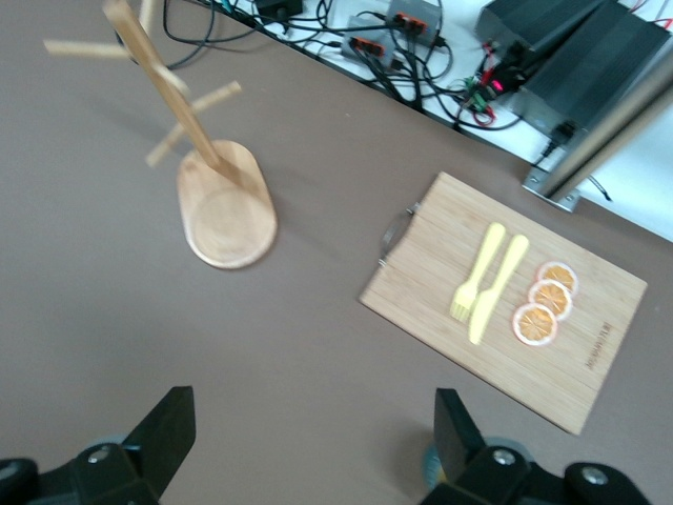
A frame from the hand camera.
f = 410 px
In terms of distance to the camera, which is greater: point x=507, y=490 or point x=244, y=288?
point x=244, y=288
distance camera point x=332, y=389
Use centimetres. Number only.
55.5
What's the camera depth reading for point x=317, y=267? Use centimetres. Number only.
60.5
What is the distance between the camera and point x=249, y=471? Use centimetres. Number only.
52.8
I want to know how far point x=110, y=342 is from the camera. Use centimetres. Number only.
58.1
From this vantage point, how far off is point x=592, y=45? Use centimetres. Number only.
65.0
